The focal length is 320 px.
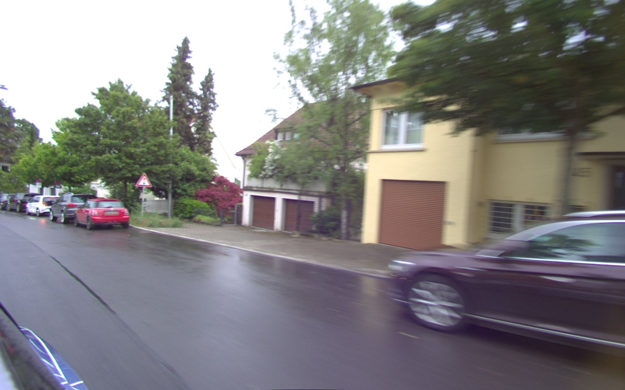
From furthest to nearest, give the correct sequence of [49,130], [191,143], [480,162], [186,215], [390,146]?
[49,130], [191,143], [186,215], [390,146], [480,162]

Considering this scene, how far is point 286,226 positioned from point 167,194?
12.3m

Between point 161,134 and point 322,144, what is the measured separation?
11.7m

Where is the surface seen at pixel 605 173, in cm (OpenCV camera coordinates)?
(760, -52, 829)

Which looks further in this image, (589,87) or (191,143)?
(191,143)

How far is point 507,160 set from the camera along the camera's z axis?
9811mm

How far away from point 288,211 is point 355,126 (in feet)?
22.3

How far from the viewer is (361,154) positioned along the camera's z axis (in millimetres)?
15283

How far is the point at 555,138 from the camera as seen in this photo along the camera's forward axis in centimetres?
897

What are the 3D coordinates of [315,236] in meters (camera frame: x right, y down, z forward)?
(0.32, 1.75, 13.83)

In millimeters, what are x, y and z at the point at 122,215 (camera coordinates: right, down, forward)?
(-8777, 997, 15425)

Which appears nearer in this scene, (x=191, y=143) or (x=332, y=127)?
(x=332, y=127)

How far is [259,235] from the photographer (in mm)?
15284

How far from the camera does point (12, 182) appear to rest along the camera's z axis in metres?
45.1

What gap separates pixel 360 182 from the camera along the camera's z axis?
669 inches

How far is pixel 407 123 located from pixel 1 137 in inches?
2351

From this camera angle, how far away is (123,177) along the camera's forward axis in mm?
18736

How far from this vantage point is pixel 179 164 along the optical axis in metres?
23.1

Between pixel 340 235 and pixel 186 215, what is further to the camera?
pixel 186 215

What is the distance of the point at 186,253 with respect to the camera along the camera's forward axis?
23268 mm

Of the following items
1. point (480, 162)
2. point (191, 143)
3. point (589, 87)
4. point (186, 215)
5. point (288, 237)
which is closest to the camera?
point (589, 87)

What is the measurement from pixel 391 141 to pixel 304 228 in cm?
730

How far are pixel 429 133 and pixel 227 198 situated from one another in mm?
16142
